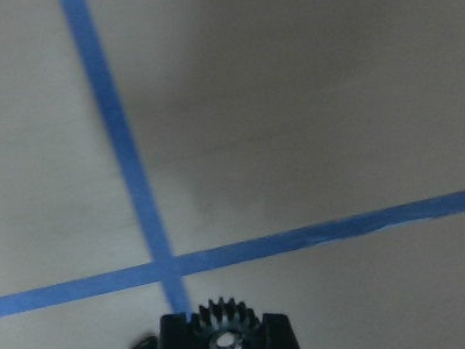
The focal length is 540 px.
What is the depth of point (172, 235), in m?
0.239
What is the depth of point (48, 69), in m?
0.218
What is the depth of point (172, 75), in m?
0.219
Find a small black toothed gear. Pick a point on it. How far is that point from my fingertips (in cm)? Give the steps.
Where the fingertips would meet: at (223, 348), depth ~ 16.0 cm
Small black toothed gear: at (223, 326), depth ~ 15.4 cm
Ahead = object depth - fingertip depth = 15.4 - 16.0 = -0.6 cm
Right of the fingertips ~ -0.1 cm
Down from the fingertips ~ -0.8 cm
Straight-line distance = sqrt(ahead**2 + right**2 + down**2) = sqrt((-0.6)**2 + (-0.1)**2 + (-0.8)**2) = 1.0 cm
